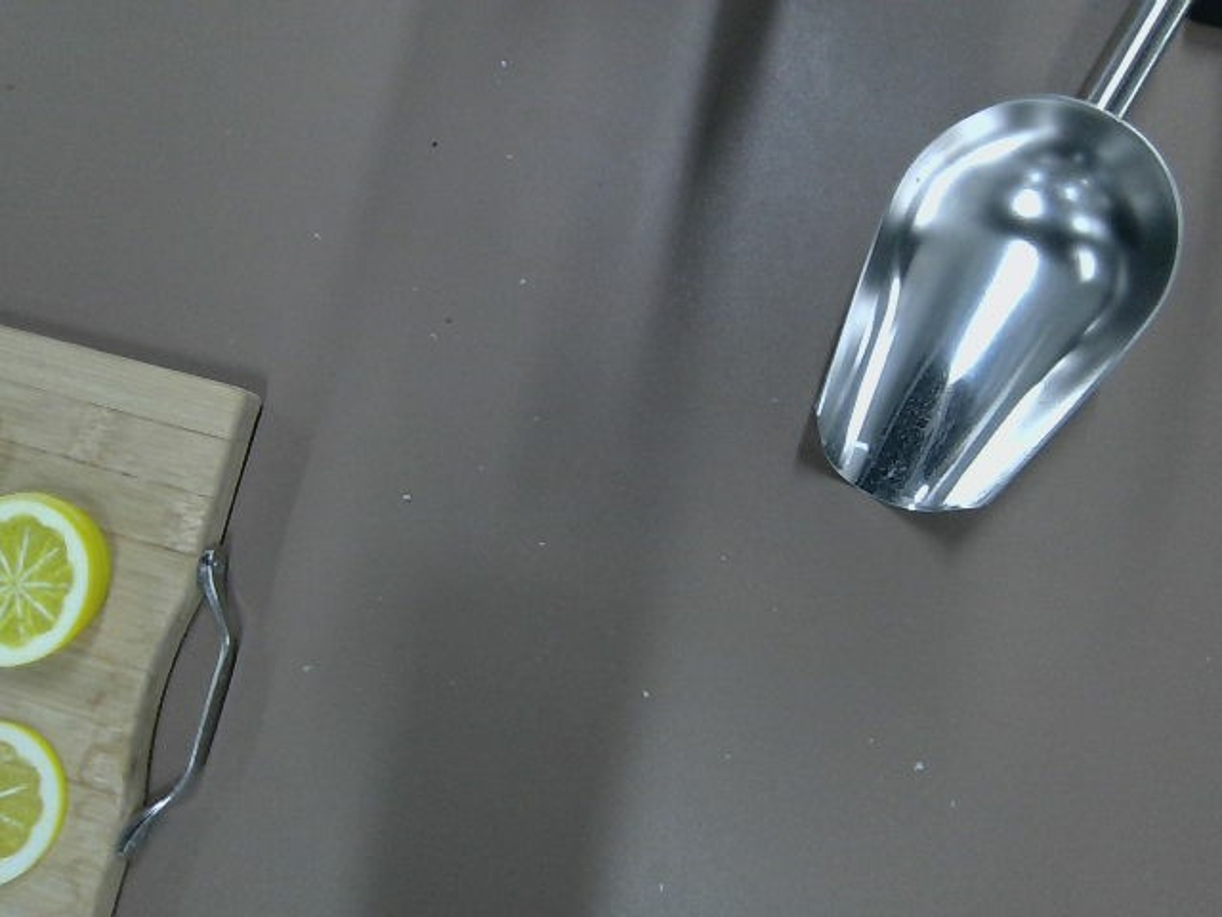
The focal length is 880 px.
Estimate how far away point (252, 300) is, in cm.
35.5
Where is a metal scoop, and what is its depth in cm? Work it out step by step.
Pixel: (1020, 266)
Edge pixels: (917, 158), (1137, 335)
Size in the image = √((1137 − 917)² + (335 − 158)²) = 282 px
Physical size ≈ 9.7 cm
Depth = focal length × physical size / size in the image = 880 × 9.7 / 282 = 30.3 cm
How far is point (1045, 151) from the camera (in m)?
0.302
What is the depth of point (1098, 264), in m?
0.302
